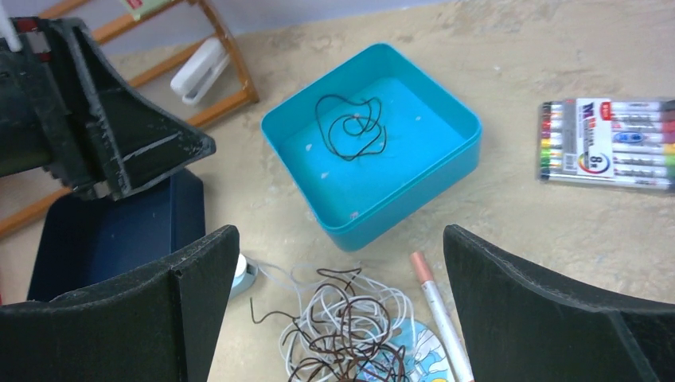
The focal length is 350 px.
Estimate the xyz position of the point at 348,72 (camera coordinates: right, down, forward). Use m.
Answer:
(0.005, -0.153, 0.424)

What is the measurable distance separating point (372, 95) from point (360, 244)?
0.678 ft

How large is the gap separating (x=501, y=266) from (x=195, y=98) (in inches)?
20.20

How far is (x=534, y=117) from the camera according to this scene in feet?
1.237

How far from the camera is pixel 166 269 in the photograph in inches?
3.70

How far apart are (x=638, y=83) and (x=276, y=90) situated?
0.439 meters

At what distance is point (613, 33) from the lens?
40.0cm

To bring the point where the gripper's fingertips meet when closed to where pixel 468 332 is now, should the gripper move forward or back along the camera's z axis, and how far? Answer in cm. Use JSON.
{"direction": "back", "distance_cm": 2.8}

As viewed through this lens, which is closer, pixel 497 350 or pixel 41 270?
pixel 497 350

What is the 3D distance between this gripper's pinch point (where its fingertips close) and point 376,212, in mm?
172

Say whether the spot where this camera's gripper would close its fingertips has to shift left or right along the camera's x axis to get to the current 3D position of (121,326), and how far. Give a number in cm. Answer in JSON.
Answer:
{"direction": "left", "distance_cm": 4.5}

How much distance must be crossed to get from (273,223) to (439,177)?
0.640ft

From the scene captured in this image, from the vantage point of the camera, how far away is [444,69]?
1.450 feet

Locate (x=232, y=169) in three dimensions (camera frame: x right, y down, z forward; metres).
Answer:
(-0.148, -0.036, 0.460)

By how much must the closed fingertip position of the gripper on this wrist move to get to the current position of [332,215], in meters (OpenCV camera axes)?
(-0.011, 0.006, 0.237)

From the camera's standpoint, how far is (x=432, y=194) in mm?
357

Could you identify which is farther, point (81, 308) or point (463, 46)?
point (463, 46)

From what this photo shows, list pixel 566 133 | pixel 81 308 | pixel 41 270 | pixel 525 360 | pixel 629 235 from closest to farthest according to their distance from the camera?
1. pixel 81 308
2. pixel 525 360
3. pixel 629 235
4. pixel 566 133
5. pixel 41 270

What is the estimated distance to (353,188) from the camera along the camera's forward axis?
0.395m

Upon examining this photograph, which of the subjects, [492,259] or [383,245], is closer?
[492,259]

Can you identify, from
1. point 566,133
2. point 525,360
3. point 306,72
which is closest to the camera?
point 525,360

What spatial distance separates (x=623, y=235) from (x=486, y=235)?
11.3 centimetres

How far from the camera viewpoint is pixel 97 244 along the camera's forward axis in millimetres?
461

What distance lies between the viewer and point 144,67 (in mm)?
637

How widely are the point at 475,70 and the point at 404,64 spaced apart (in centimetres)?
9.9

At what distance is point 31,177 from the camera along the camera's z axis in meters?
0.567

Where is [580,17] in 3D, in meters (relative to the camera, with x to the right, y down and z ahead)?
(0.293, -0.222, 0.423)
